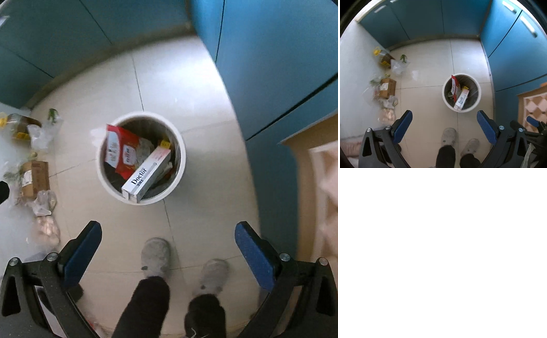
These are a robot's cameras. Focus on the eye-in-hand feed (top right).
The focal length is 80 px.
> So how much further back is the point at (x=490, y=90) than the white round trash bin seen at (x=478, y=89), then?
Estimated 19.3 cm.
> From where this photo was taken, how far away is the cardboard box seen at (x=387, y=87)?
The depth is 57.5 cm.
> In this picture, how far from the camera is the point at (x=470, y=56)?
I'd estimate 71.7 cm.
